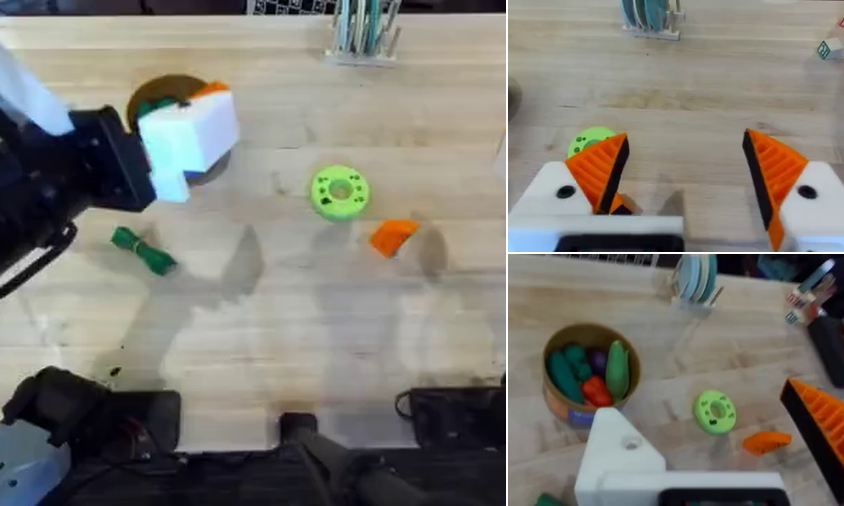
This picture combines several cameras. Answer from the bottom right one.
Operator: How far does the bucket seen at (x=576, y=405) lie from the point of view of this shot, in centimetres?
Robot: approximately 33.2 centimeters
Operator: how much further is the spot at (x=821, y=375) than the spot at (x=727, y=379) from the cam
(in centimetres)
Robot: approximately 18.7 centimeters
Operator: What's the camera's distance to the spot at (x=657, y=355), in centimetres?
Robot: approximately 56.8 centimeters
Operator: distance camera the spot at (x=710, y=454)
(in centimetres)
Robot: approximately 49.0 centimeters
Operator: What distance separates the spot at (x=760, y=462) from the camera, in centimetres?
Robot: approximately 53.2 centimeters
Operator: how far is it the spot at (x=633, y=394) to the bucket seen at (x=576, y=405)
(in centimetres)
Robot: approximately 16.4 centimeters
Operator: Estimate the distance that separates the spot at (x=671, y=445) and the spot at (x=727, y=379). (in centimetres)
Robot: approximately 24.0 centimeters
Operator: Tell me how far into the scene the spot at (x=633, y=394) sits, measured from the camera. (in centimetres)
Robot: approximately 48.8 centimeters
